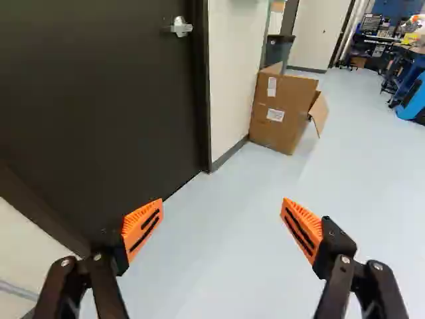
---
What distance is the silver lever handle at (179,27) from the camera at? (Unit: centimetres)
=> 69.9 cm
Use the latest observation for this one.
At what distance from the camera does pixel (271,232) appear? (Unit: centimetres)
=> 102.5 cm
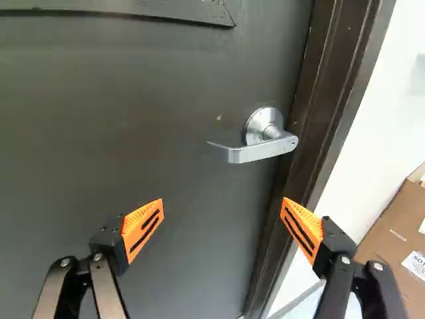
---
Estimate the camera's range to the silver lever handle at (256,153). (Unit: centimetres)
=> 22.3 cm
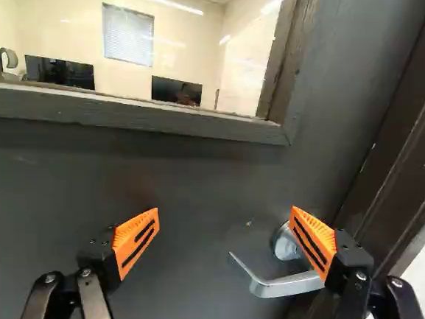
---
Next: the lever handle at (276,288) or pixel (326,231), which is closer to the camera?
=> Pixel (326,231)
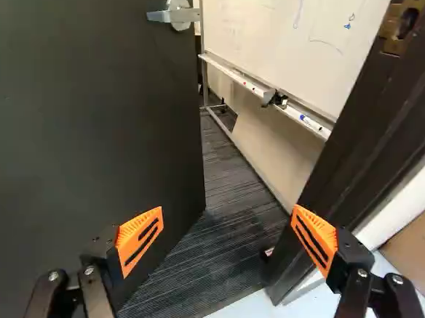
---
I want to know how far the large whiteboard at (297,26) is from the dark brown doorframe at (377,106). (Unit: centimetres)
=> 68.6 cm
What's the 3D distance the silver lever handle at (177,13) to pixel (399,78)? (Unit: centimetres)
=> 45.4 cm
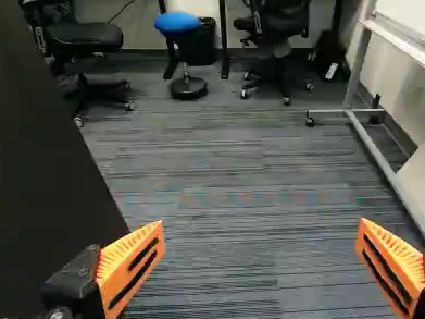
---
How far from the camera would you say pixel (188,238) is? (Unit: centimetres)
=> 116.9 cm
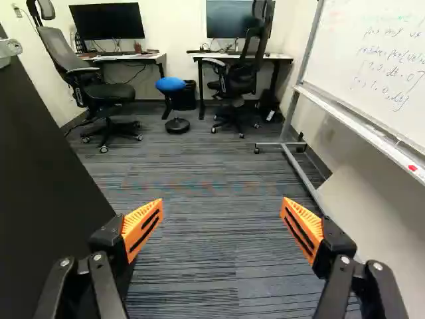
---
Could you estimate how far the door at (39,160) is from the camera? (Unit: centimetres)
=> 37.1 cm
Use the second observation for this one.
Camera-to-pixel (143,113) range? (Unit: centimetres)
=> 20.9 cm
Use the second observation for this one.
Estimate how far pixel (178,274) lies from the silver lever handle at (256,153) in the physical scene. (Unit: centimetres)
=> 37.9 cm
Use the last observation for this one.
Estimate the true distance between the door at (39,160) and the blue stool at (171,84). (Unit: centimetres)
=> 152.7 cm
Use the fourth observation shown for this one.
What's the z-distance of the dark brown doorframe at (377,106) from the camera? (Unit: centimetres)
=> 24.1 cm
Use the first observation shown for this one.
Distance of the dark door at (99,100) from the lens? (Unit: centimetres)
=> 65.8 cm
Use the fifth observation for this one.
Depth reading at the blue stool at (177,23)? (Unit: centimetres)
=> 186.0 cm
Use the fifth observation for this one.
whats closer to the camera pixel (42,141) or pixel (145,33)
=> Pixel (42,141)
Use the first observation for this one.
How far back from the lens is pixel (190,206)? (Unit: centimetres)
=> 118.0 cm
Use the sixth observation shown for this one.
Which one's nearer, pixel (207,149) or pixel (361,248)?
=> Pixel (361,248)
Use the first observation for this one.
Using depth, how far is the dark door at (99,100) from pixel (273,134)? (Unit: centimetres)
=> 144.1 cm
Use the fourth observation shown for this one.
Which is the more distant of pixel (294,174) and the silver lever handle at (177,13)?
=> Pixel (294,174)
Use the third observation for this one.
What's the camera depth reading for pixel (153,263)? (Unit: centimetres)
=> 21.5 cm
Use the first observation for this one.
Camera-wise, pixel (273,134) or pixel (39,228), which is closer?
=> Pixel (39,228)
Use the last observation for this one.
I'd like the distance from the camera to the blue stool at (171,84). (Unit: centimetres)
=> 164.0 cm
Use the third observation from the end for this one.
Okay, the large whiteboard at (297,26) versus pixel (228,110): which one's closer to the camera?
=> The large whiteboard at (297,26)
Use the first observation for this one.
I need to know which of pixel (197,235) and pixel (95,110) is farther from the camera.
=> Pixel (197,235)
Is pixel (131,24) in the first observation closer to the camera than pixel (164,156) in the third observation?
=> Nope
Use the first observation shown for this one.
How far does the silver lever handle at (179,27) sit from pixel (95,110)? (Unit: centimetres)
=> 51.4 cm
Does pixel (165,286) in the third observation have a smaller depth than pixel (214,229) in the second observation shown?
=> Yep
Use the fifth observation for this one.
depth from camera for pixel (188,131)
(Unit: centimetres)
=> 185.0 cm
